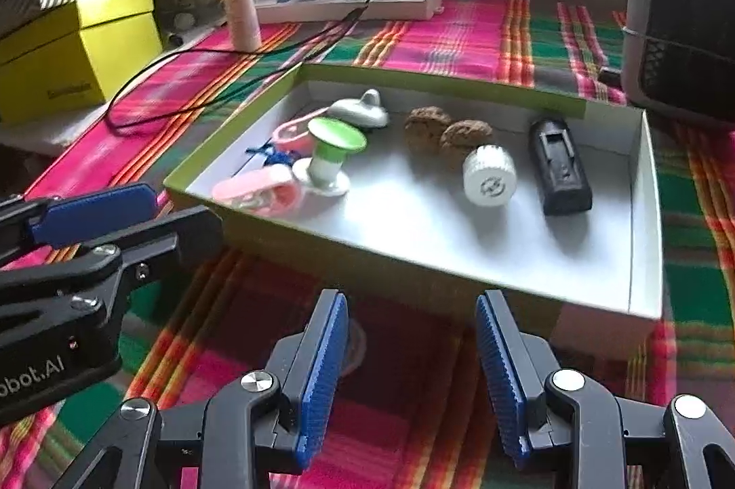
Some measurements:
Question: Would tapping the white cap located at (489, 176) from the left move it closer to the middle of the image?
Answer: No.

Question: Imagine looking back at the camera from the far side of the scene. Would the black charger be on your left or right compared to the green-topped white spool?
Answer: Left.

Question: Sweeping a vertical line from the image's left edge toward its right, would it reach the white cap located at (489, 176) before the shallow green-rimmed box lid?
Answer: Yes.

Question: Tallying items from right to left across the image, does the shallow green-rimmed box lid get tallied before the green-topped white spool?
Answer: Yes.

Question: If you index the photo as a matrix with rows counted from the top, does the green-topped white spool sit in an earlier row than the grey heater?
Answer: No.

Question: Which way must the camera pan, left or right, for the black charger to leave the frame without ever passing the middle?
Answer: Left.

